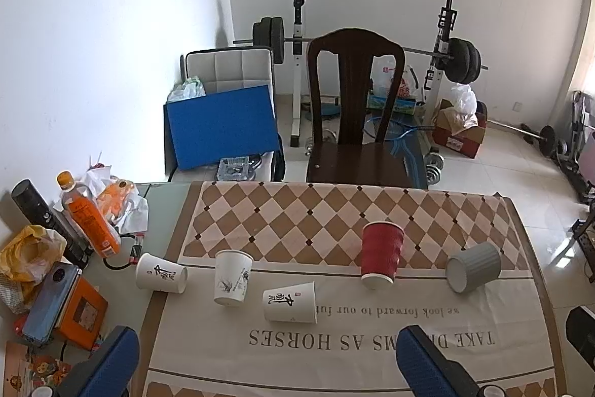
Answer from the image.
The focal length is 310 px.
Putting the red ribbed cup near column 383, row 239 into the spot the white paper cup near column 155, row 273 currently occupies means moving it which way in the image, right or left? Left.
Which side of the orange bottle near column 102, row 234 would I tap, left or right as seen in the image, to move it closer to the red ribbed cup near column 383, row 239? Left.
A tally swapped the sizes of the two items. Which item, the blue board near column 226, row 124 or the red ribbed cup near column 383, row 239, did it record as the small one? The blue board.
